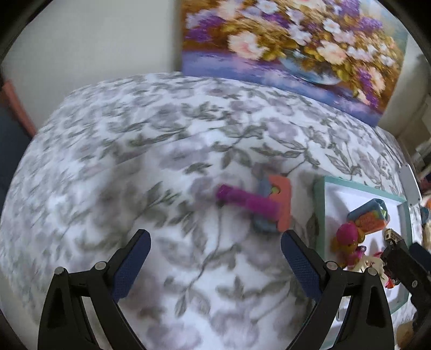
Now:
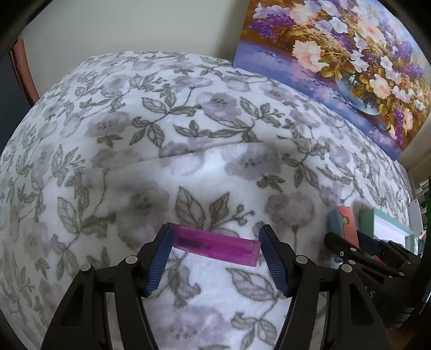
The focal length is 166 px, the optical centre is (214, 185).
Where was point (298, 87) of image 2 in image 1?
[245, 77]
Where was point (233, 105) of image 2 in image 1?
[174, 112]
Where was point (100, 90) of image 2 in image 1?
[81, 121]
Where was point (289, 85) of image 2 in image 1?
[236, 78]
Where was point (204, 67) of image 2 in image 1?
[158, 84]
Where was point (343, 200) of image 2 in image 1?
[285, 174]
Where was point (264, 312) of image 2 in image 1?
[192, 280]
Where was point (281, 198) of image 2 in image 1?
[205, 180]
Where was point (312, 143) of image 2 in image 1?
[244, 126]
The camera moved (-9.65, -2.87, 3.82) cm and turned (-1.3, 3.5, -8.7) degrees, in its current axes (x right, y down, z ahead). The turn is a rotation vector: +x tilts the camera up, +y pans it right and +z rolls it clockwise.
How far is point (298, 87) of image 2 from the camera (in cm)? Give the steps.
Same point in image 1: (245, 77)
Lens distortion: too large to triangulate
Estimated depth ≈ 28.6 cm
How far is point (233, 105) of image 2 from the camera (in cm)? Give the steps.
Same point in image 1: (174, 112)
Lens distortion: too large to triangulate
Estimated depth ≈ 22.9 cm
